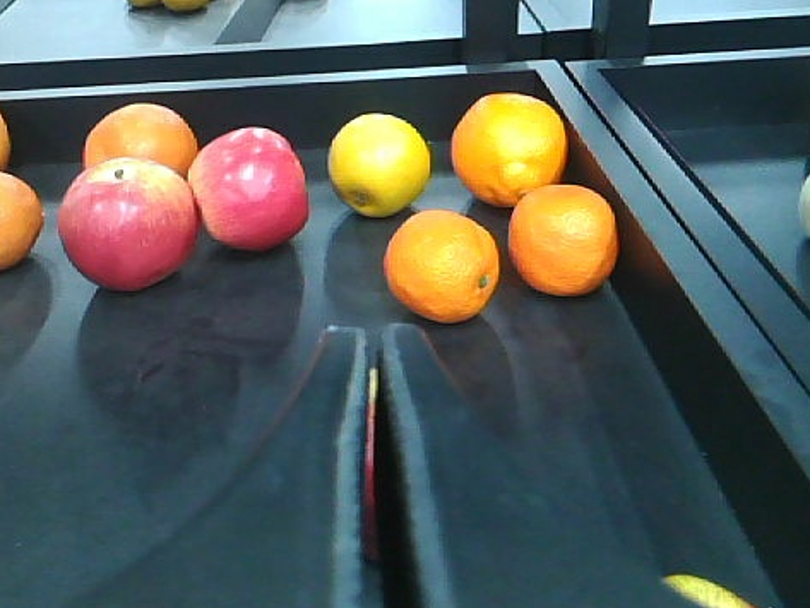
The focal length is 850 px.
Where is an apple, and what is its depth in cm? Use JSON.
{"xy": [127, 218], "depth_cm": 58.4}
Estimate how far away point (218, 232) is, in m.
0.628
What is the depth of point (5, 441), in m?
0.494
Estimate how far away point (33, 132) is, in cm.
83.0
